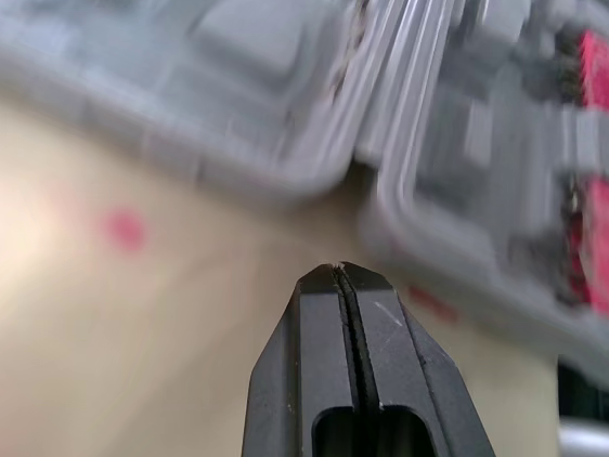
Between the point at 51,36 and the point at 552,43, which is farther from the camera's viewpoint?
the point at 552,43

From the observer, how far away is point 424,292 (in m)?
0.105

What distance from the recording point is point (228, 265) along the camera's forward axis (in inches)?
3.54

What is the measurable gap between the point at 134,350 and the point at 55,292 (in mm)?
18

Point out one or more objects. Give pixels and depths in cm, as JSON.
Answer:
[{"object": "case", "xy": [273, 49], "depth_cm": 11.3}]

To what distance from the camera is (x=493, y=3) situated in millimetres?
145

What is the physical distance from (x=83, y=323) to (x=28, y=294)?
0.011m

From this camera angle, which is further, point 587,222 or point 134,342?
point 587,222

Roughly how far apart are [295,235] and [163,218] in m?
0.029

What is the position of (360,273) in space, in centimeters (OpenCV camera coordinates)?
(1.2, 1.0, 9.3)

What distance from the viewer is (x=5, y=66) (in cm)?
8.7

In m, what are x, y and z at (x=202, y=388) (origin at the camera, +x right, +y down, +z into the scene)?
(-0.019, 0.030, 0.079)

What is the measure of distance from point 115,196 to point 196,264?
0.022 m

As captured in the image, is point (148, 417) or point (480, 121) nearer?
point (148, 417)

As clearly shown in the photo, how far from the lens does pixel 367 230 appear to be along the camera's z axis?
0.311 ft

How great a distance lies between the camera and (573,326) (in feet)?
0.317

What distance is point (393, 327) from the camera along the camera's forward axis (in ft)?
0.233

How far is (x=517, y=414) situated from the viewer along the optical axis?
100mm
